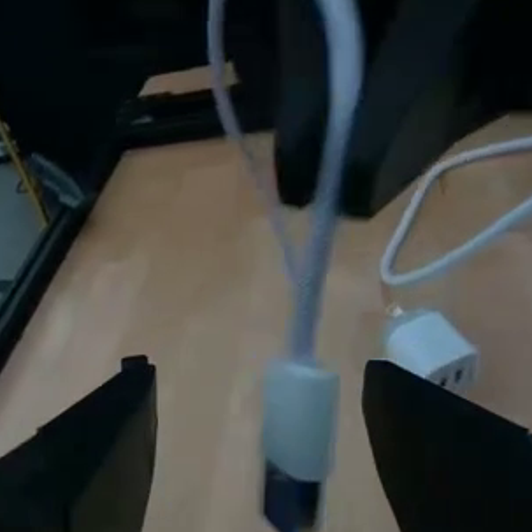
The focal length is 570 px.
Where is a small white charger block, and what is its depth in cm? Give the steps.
Location: (429, 348)
Endpoints: (388, 323), (477, 368)
Size in pixels = √((477 − 388)² + (368 − 323)²) = 100 px
True size ≈ 5.2 cm
Distance from the camera = focal length × true size ÷ size in pixels = 570 × 5.2 ÷ 100 = 29.6 cm
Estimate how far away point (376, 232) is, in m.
0.404
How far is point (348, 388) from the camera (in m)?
0.315
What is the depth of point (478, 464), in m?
0.068
